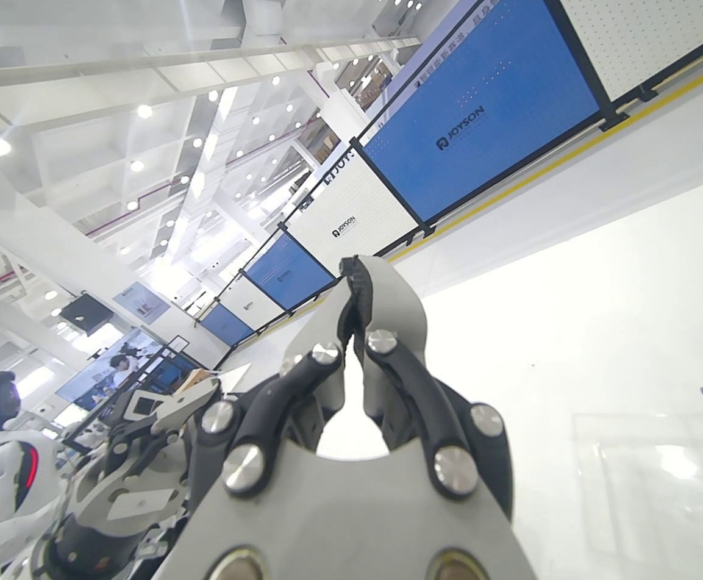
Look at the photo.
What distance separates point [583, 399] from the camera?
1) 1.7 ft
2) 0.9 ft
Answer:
2
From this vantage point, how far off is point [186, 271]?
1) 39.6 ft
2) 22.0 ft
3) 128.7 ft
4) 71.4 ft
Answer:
2
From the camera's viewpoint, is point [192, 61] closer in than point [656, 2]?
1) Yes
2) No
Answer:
2
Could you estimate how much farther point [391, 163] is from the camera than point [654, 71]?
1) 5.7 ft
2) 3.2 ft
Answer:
2
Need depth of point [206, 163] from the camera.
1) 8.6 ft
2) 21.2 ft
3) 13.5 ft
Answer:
2
